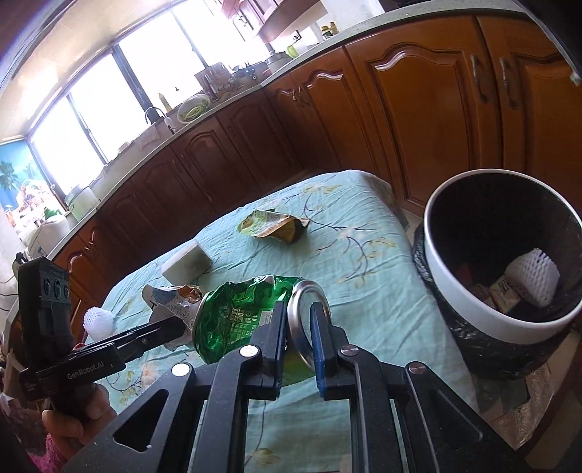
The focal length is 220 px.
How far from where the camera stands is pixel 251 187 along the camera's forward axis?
4.883ft

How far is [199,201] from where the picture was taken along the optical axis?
1.385 meters

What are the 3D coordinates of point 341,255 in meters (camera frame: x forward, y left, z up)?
(0.238, -0.049, -0.006)

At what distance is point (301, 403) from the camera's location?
14.2cm

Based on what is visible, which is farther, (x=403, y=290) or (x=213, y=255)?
(x=213, y=255)

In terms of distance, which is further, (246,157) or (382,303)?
(246,157)

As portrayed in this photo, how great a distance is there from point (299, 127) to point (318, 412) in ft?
4.366

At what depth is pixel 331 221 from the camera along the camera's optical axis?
0.286m

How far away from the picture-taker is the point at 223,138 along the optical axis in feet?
4.110

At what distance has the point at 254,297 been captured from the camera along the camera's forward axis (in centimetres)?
13.3

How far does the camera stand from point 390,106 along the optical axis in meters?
0.533

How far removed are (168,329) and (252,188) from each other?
1.438m

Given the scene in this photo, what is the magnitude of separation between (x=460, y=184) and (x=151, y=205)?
1570mm

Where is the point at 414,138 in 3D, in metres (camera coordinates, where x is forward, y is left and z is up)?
(0.544, -0.358, 0.335)

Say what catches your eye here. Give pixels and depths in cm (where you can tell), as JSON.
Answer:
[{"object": "crushed green can", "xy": [236, 317], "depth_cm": 13.0}, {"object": "black liner", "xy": [498, 356]}, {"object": "small white foam net", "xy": [98, 320]}]

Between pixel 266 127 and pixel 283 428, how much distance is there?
1.529 meters

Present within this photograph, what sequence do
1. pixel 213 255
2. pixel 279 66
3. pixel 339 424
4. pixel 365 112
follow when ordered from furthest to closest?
1. pixel 279 66
2. pixel 365 112
3. pixel 213 255
4. pixel 339 424

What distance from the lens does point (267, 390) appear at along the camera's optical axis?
0.213ft
